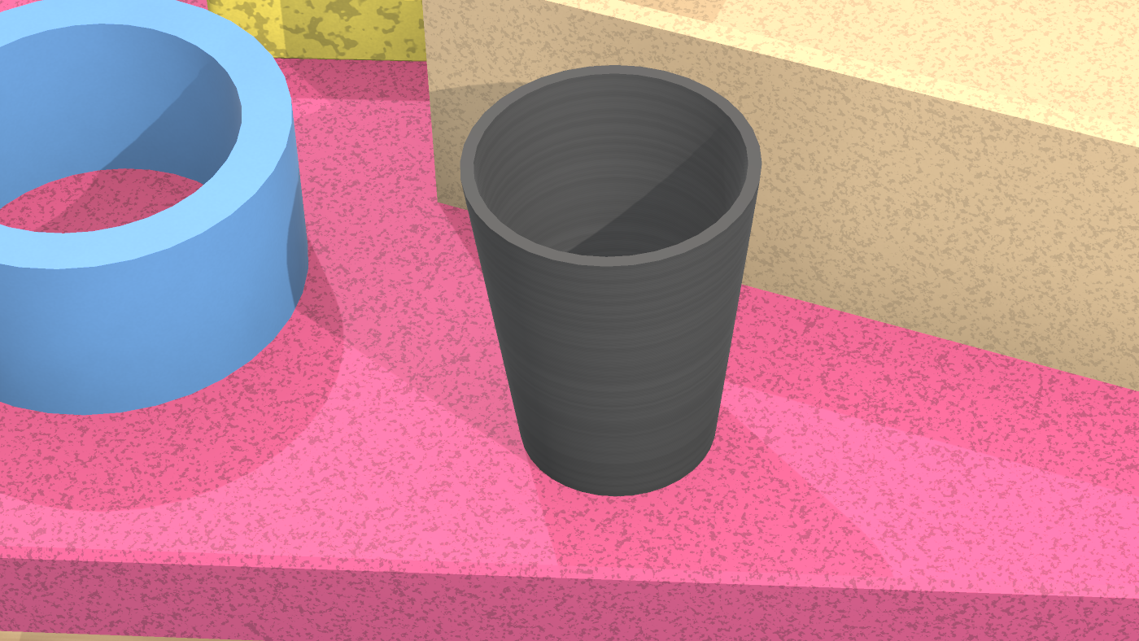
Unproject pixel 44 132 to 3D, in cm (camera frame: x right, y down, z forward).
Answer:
(-13.3, -4.7, 86.6)

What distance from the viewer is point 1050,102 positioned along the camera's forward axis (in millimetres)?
884

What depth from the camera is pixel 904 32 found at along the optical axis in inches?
35.65

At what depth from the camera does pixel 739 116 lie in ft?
2.50

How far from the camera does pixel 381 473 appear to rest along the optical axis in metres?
0.80

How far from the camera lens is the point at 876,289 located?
82.5 cm

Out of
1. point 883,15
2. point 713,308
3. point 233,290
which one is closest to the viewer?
point 713,308

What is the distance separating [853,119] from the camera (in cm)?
79.1

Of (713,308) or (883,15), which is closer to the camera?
(713,308)

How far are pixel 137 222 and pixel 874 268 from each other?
0.17 meters

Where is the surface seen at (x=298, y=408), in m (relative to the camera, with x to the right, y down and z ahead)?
(-0.064, 0.021, 0.817)

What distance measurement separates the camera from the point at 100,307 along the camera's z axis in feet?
2.60

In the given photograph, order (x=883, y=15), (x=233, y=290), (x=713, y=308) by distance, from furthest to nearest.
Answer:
(x=883, y=15), (x=233, y=290), (x=713, y=308)

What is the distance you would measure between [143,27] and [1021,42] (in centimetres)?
23.1

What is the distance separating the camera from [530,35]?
0.81 metres

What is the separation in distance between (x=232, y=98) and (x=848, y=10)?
0.18 metres

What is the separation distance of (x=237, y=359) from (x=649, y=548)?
115 millimetres

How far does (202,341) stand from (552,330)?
0.10 meters

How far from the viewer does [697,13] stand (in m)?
0.91

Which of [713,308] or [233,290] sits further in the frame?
[233,290]

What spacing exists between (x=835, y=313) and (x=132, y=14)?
0.19 meters

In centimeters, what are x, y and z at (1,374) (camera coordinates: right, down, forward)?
(-13.5, 1.3, 81.4)
